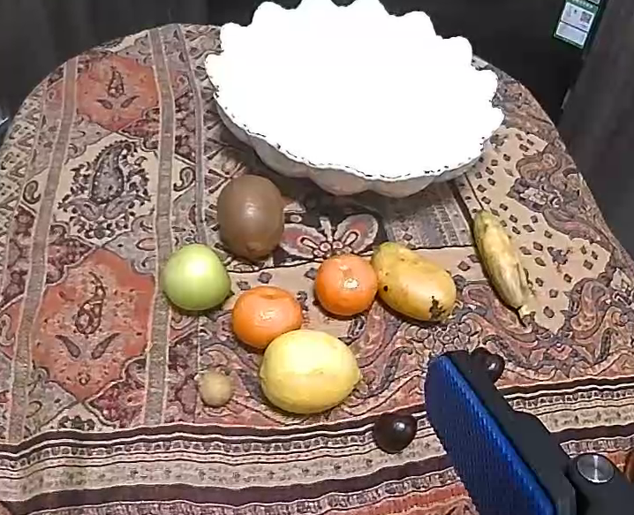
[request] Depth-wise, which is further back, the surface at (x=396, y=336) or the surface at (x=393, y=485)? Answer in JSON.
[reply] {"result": "surface at (x=396, y=336)"}
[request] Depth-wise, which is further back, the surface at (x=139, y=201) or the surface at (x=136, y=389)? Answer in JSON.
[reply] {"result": "surface at (x=139, y=201)"}
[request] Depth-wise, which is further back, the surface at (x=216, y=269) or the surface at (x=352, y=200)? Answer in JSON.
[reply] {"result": "surface at (x=352, y=200)"}
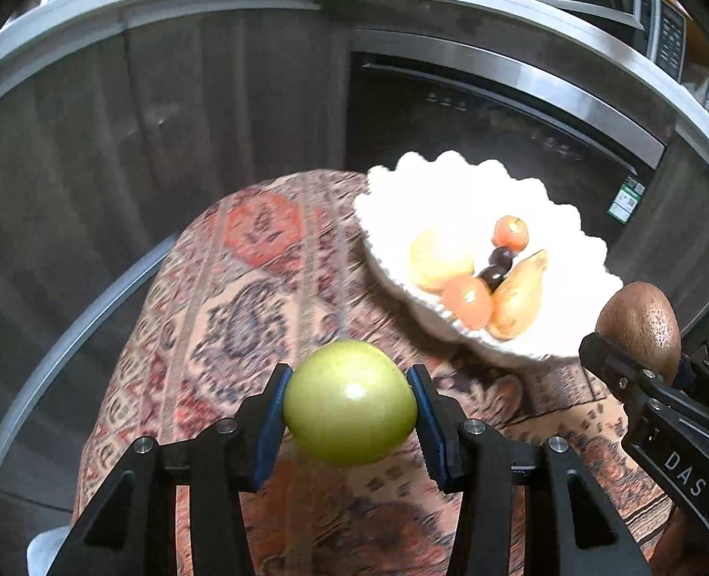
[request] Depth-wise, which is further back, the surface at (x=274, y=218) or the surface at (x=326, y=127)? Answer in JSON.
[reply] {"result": "surface at (x=326, y=127)"}
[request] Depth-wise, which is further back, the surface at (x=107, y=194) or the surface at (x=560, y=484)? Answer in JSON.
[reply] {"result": "surface at (x=107, y=194)"}
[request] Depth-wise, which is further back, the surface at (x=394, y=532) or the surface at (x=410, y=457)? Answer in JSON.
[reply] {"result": "surface at (x=410, y=457)"}
